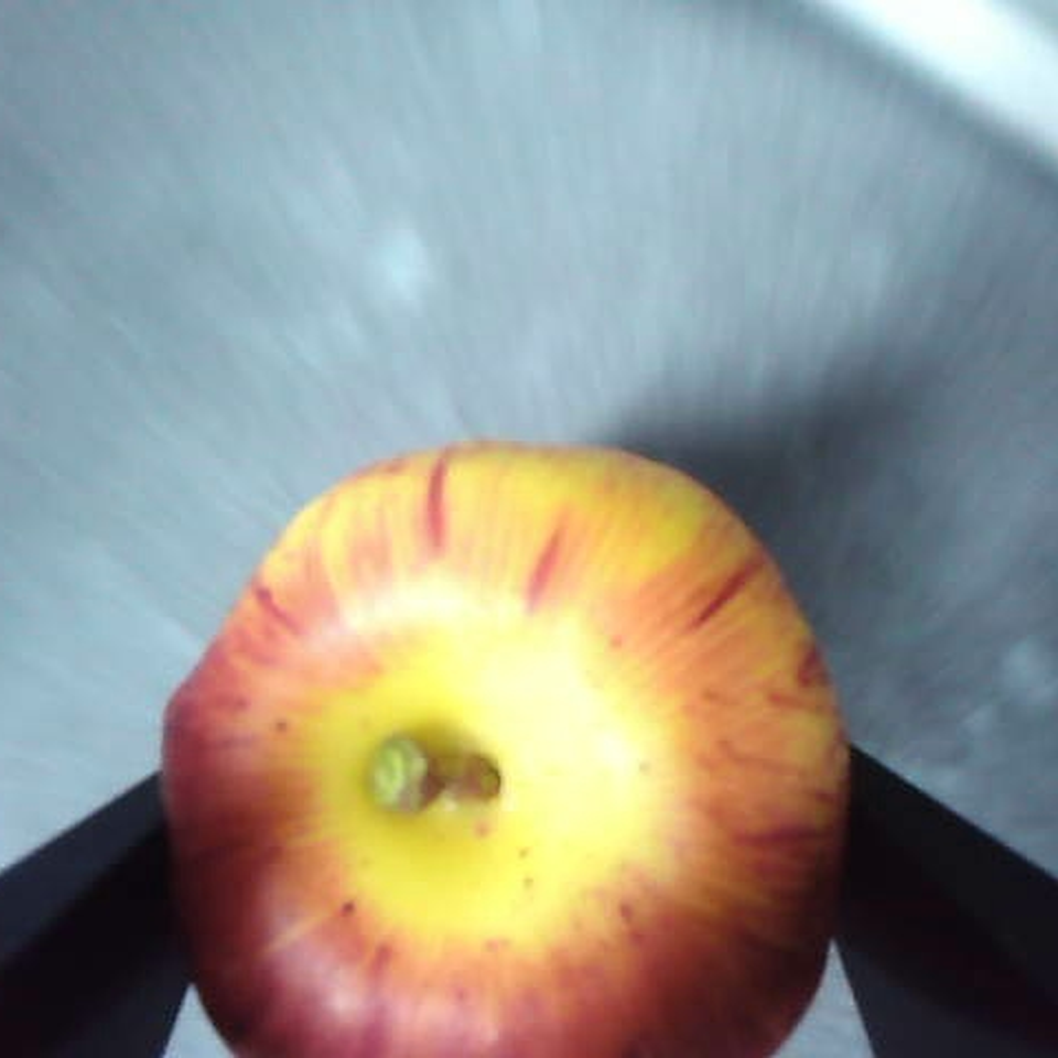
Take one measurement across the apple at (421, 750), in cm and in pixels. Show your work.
True span ≈ 6.1 cm
Edges: (164, 750), (845, 750)
Span in pixels = 845 − 164 = 681 px
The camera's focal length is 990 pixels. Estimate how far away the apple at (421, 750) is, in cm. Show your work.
Depth = focal length × true span ÷ span in pixels = 990 × 6.1 ÷ 681 = 8.9 cm
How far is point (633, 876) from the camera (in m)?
0.077
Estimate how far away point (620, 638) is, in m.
0.079
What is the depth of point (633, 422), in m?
0.168
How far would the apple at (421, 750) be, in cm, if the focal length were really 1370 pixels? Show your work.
Depth = focal length × true span ÷ span in pixels = 1370 × 6.1 ÷ 681 = 12.3 cm
